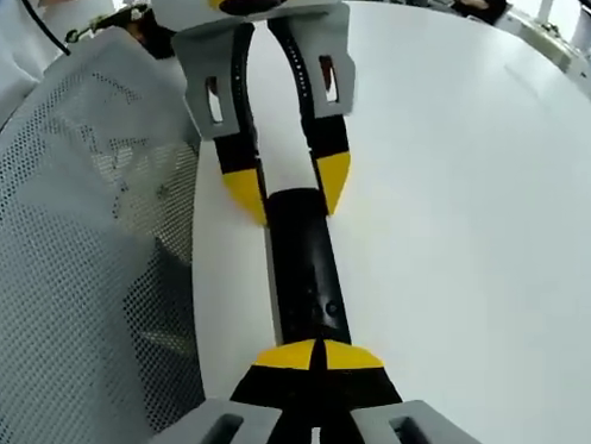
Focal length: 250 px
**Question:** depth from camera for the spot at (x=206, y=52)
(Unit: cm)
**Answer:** about 9.6 centimeters

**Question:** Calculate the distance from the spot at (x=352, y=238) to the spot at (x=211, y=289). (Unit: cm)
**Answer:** about 10.0 centimeters

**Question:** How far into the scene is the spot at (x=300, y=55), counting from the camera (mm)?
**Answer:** about 102 millimeters

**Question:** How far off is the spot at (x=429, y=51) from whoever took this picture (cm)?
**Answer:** about 31.0 centimeters

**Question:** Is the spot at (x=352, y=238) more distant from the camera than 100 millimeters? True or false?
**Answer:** true

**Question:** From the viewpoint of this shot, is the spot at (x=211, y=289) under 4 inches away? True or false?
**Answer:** false

